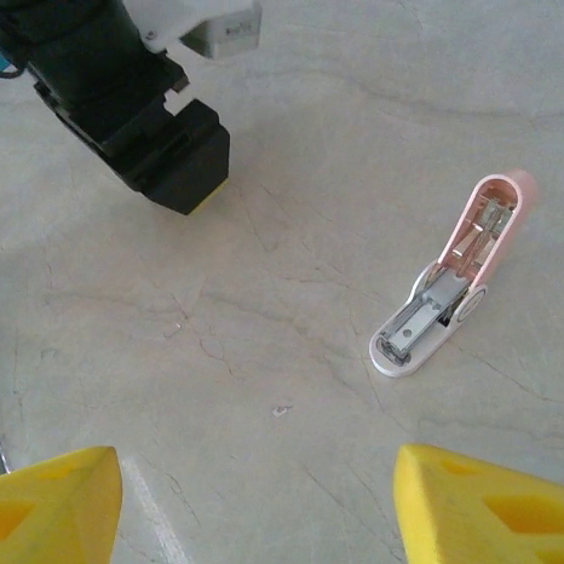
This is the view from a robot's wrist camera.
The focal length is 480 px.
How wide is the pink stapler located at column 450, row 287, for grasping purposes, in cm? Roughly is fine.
Approx. 3 cm.

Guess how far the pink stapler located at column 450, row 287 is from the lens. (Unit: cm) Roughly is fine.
Approx. 24 cm.

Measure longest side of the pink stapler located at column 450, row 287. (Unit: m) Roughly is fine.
Approx. 0.11 m.

